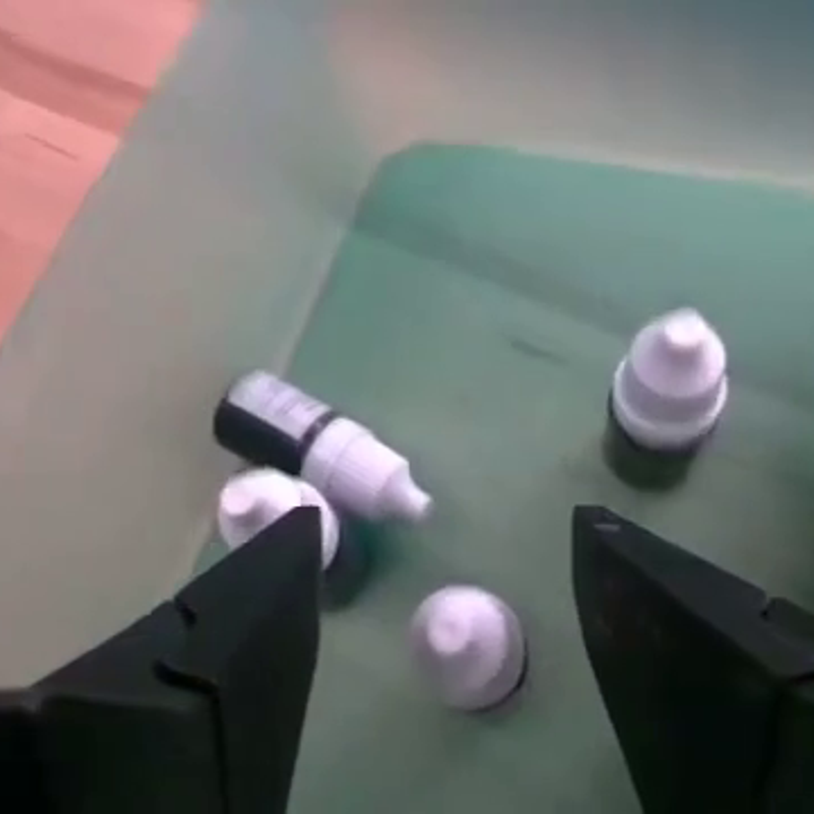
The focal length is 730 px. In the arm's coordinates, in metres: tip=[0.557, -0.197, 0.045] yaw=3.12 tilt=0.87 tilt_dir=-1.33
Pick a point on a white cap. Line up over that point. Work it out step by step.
White cap: at (672, 387)
Going straight down, the gripper lands at: (495, 594)
Error right in the image ≈ 0.036 m
Error up in the image ≈ 0.026 m
Image right, in the arm's axes = (cos(yaw), sin(yaw)) = (cos(3.12), sin(3.12)) = (-1.000, 0.022)
Image up, in the arm's axes = (-sin(yaw), cos(yaw)) = (-0.022, -1.000)
Move = error right · image right + error up · image up = 0.036 · (-1.000, 0.022) + 0.026 · (-0.022, -1.000) = (-0.037, -0.025) m
Target = tip + move = (0.557, -0.197) + (-0.037, -0.025) = (0.520, -0.222) m
Distance to move = √((-0.037)² + (-0.025)²) = 0.045 m
Lined up to begin with (within 0.02 m)? 0.045 ≥ 0.02, so no
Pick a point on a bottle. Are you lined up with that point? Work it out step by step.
Bottle: at (274, 426)
Going straight down, the gripper lands at: (495, 594)
Error right in the image ≈ -0.039 m
Error up in the image ≈ 0.031 m
Image right, in the arm's axes = (cos(yaw), sin(yaw)) = (cos(3.12), sin(3.12)) = (-1.000, 0.022)
Image up, in the arm's axes = (-sin(yaw), cos(yaw)) = (-0.022, -1.000)
Move = error right · image right + error up · image up = -0.039 · (-1.000, 0.022) + 0.031 · (-0.022, -1.000) = (0.038, -0.032) m
Target = tip + move = (0.557, -0.197) + (0.038, -0.032) = (0.595, -0.229) m
Distance to move = √(0.038² + (-0.032)²) = 0.050 m
Lined up (within 0.02 m)? 0.050 ≥ 0.02, so no
